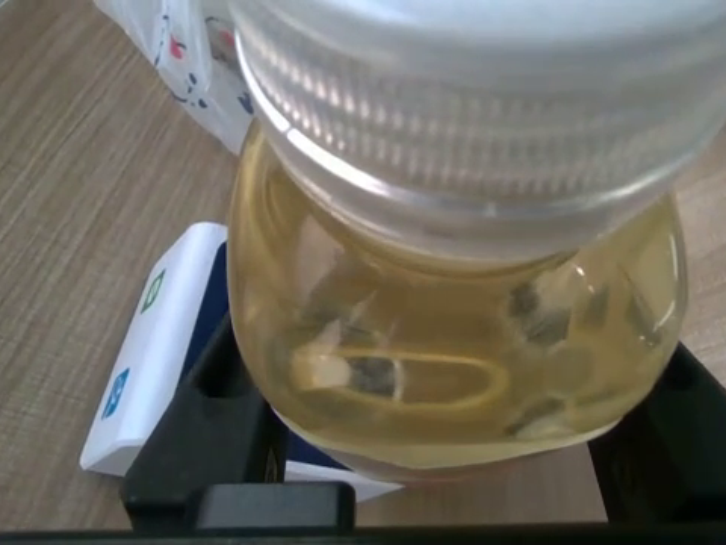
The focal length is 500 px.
estimated depth of the spot at (44, 470) ... 7.0 inches
distance from camera to the spot at (552, 497) ... 12.2 inches
depth reading for the spot at (153, 88) ... 11.1 inches
the spot at (164, 392) distance from lens ... 6.3 inches
the spot at (89, 465) depth from viewpoint ... 7.1 inches
